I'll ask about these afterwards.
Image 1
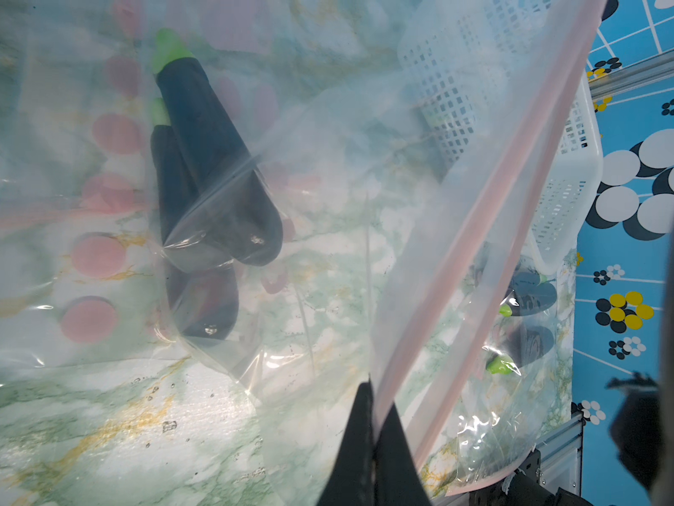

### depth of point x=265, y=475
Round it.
28 cm

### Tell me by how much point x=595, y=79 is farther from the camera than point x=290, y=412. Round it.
32 cm

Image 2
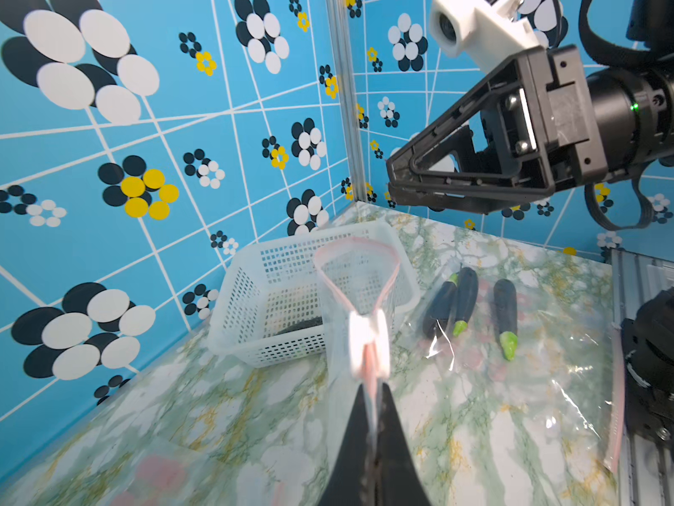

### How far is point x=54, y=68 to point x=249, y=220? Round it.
38 cm

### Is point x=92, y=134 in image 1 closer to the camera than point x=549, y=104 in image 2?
no

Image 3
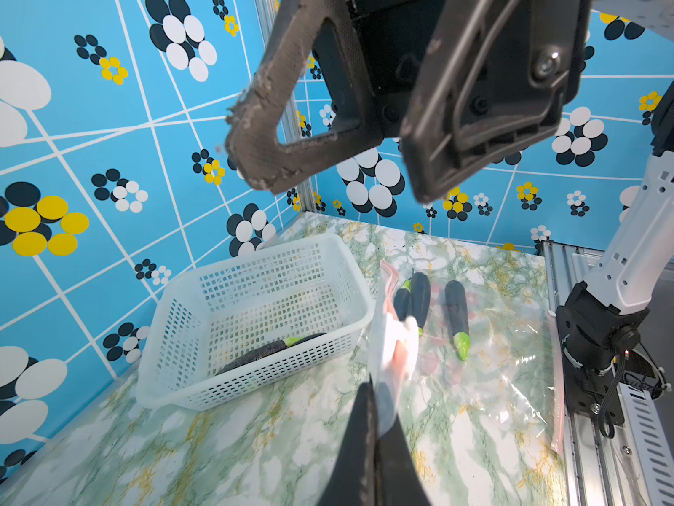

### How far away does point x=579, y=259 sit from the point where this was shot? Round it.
62 cm

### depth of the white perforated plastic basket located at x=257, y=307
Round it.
66 cm

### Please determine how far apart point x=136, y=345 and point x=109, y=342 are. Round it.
5 cm

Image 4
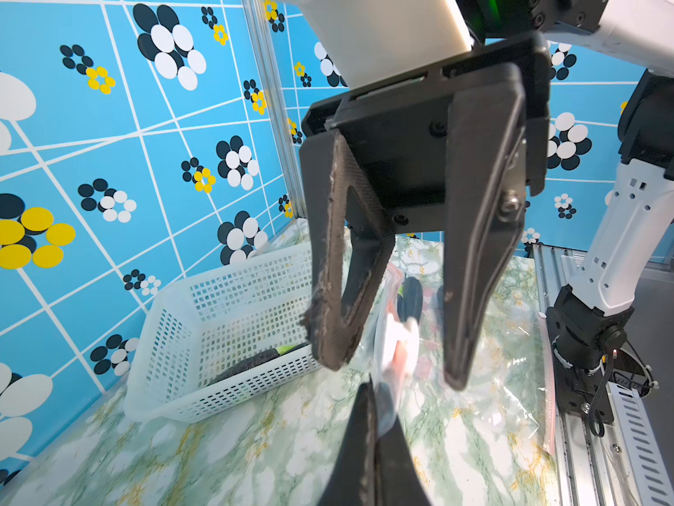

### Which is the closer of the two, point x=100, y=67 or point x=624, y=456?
point x=624, y=456

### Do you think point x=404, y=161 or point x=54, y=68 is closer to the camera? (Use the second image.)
point x=404, y=161

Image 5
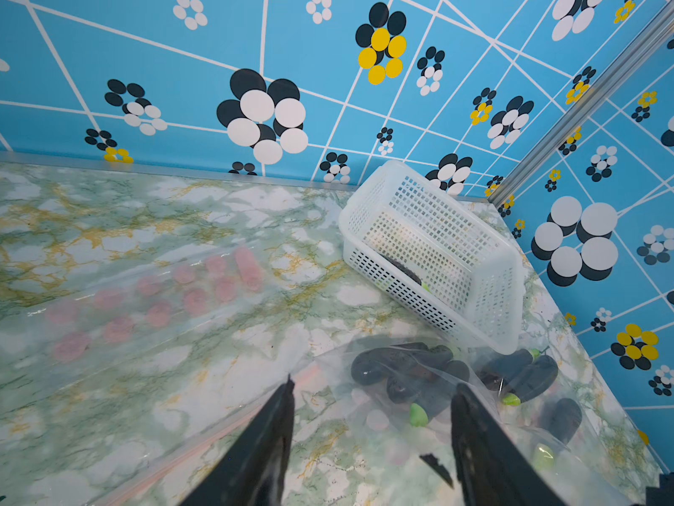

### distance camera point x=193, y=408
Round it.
37 cm

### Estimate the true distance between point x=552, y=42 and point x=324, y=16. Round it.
47 cm

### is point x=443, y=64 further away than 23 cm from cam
yes

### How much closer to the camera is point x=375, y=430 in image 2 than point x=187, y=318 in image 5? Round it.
34 cm

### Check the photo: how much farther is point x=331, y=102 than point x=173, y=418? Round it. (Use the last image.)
17 cm

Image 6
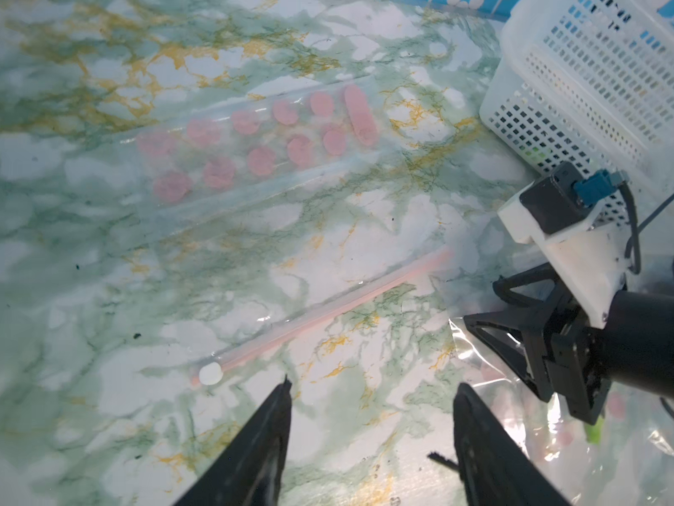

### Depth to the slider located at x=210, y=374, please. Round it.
25 cm

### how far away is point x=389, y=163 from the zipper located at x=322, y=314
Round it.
18 cm

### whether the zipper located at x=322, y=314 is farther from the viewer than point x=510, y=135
no

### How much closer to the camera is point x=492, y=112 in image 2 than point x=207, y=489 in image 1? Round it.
12 cm

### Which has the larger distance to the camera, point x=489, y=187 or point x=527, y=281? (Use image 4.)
point x=527, y=281

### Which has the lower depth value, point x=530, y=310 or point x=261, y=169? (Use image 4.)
point x=530, y=310

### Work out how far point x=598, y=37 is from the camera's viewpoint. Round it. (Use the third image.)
45 cm

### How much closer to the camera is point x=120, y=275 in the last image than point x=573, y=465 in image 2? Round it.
9 cm

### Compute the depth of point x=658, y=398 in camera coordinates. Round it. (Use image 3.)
39 cm

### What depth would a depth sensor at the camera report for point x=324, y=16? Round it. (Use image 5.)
41 cm

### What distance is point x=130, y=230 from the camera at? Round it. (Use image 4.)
58 cm

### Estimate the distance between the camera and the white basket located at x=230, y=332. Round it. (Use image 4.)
63 cm

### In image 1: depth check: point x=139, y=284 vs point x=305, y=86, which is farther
point x=305, y=86

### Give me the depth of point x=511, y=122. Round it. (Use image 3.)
8 cm

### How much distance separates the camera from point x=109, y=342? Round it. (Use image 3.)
58 cm

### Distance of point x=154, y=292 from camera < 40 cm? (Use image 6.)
yes

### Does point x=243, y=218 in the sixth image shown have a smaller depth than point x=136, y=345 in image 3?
yes

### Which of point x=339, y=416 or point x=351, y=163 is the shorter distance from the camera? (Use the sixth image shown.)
point x=339, y=416

